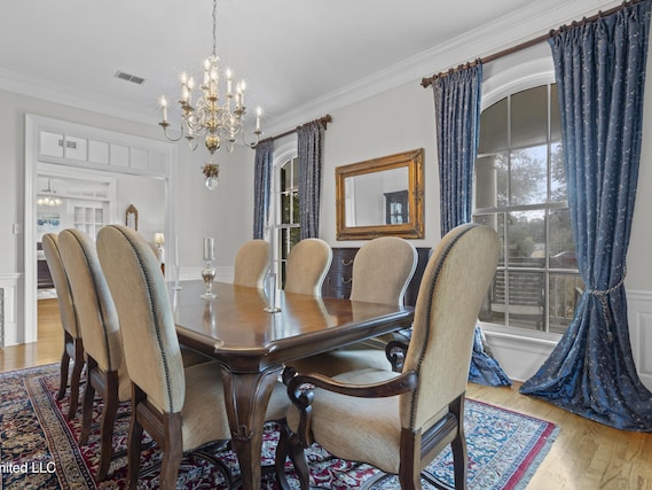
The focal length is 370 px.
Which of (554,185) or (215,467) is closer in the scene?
(215,467)

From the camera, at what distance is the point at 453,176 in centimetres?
316

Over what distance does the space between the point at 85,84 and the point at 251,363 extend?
431 centimetres

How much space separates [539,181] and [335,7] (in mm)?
2084

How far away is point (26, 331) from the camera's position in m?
3.97

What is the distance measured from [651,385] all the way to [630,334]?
307 mm

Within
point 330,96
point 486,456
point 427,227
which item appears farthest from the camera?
point 330,96

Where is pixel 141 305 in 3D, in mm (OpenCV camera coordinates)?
(-548, 180, 1092)

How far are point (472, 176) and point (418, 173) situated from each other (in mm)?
574

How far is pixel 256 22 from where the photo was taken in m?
2.95

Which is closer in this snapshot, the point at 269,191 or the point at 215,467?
the point at 215,467

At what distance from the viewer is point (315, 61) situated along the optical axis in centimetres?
361

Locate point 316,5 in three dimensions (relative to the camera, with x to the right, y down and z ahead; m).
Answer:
(-0.07, -1.78, 2.75)

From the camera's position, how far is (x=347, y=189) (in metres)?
4.23

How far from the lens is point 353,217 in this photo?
417 cm

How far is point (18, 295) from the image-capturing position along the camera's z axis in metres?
3.93

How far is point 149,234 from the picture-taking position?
8936 mm

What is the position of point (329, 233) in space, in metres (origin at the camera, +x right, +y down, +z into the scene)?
(0.04, -0.14, 4.44)

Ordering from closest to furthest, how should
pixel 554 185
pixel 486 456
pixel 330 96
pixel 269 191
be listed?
pixel 486 456 → pixel 554 185 → pixel 330 96 → pixel 269 191

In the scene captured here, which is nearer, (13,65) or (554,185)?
(554,185)

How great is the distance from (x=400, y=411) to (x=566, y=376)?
6.56ft

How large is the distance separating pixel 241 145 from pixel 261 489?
509 centimetres

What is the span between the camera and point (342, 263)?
12.5 ft
